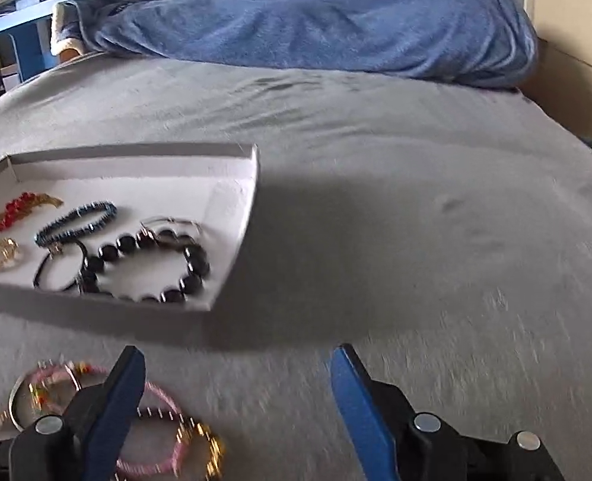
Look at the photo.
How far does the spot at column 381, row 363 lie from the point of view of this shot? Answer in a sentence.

The image puts the spot at column 381, row 363 at a depth of 18.9 cm.

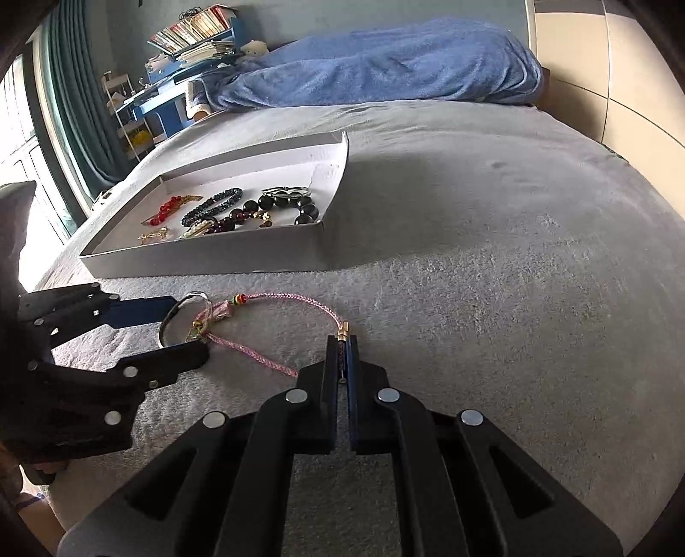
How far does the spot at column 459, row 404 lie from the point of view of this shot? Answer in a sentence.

The image puts the spot at column 459, row 404 at a depth of 9.7 cm.

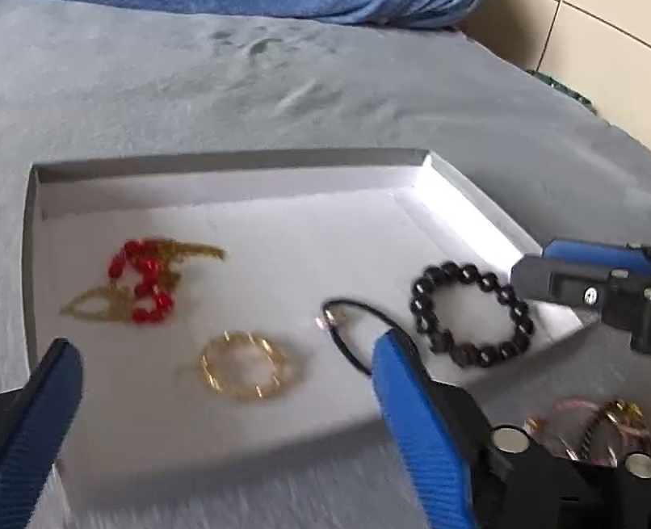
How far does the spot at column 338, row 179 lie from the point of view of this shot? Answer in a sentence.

The image puts the spot at column 338, row 179 at a depth of 35.5 cm.

